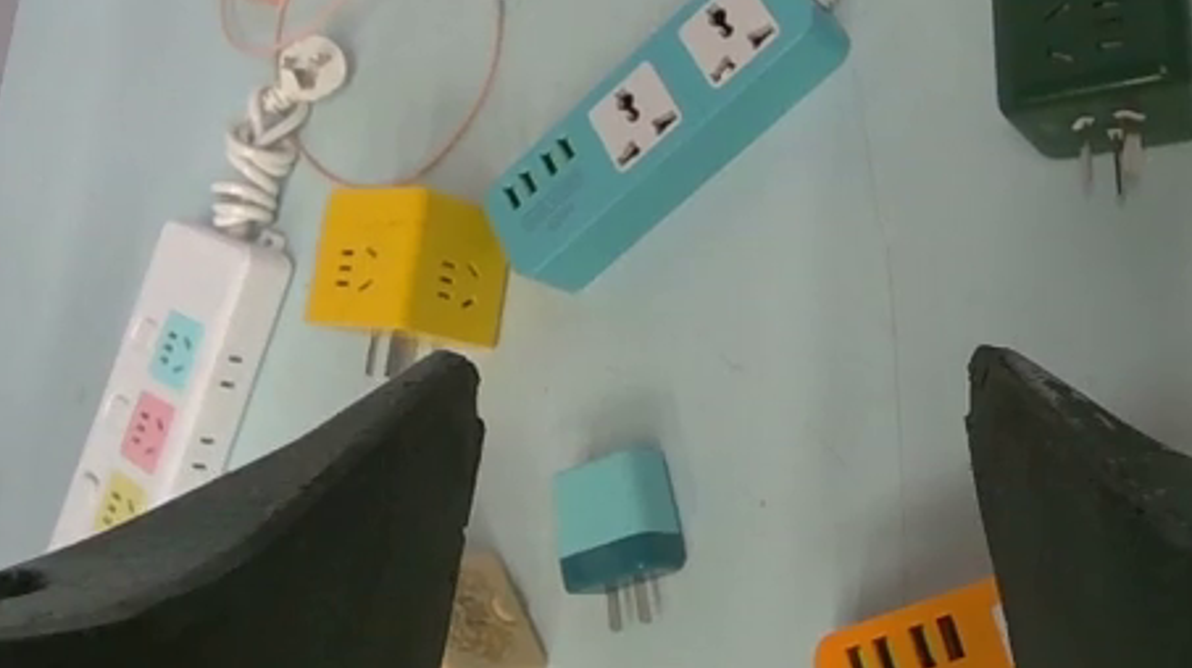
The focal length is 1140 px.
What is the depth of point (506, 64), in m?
0.53
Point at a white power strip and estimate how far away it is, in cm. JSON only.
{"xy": [217, 282], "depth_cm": 55.1}
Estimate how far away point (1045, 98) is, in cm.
33.1
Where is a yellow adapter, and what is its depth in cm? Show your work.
Position in the image: (409, 261)
Edge pixels: (400, 333), (421, 187)
Size in the image = sqrt((421 - 400)^2 + (333 - 187)^2) = 148 px
Real size ≈ 5.8 cm
Depth = focal length * real size / size in the image = 1140 * 5.8 / 148 = 44.7 cm
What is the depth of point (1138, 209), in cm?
36.1
